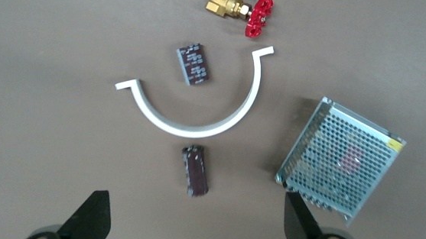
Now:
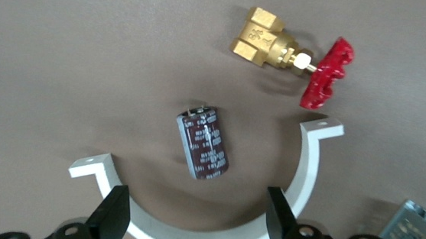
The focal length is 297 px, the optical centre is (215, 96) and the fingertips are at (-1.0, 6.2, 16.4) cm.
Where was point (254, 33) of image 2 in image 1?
out of view
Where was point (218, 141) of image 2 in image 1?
[201, 61]
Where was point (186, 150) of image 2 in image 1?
[182, 68]
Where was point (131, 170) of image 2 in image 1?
[151, 88]
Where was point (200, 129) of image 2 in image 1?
[189, 53]
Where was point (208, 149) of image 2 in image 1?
[195, 65]
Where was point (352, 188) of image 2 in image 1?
[289, 92]
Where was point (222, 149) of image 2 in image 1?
[203, 66]
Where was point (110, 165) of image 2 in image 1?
[138, 84]
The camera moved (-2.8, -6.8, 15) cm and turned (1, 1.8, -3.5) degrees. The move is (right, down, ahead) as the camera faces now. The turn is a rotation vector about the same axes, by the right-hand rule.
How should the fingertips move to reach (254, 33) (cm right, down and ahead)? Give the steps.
Same point in image 1: out of view, so can't triangulate
Depth ≈ 19.8 cm
Right of the camera = (x - centre x) × depth / focal length = (254 - 215) × 19.8 / 297 = 2.6 cm
Down from the camera = (y - centre y) × depth / focal length = (33 - 96) × 19.8 / 297 = -4.2 cm
Offset = (right, down, depth) - fingertips = (2.6, -4.2, 19.8) - (-1.0, 6.2, 16.4) = (3.6, -10.4, 3.4) cm
Is that point where the fingertips would close? no
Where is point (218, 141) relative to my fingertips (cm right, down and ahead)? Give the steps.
Same point in image 1: (201, 61)
Lens distortion: small
With the camera's turn undone = (201, 61) rotated by (-1, -1.8, 3.5) degrees = (194, 65)
Parallax in y = 65 - 141 = -76 px
Pixels from centre = 65 - 96 = -31 px
Depth = (focal length × move down - pixels from centre × move ahead) / parallax = (297 × (-6.8) - (-31) × 15) / (-76) = (-2019.6 - (-465)) / (-76) = -1554.6 / (-76) = 20.5 cm
Right of the camera = (x - centre x) × depth / focal length = (218 - 215) × 20.5 / 297 = 0.2 cm
Down from the camera = (y - centre y) × depth / focal length = (141 - 96) × 20.5 / 297 = 3.1 cm
Offset = (right, down, depth) - fingertips = (0.2, 3.1, 20.5) - (-1.0, 6.2, 16.4) = (1.2, -3.1, 4.1) cm
Is that point where the fingertips would close? no
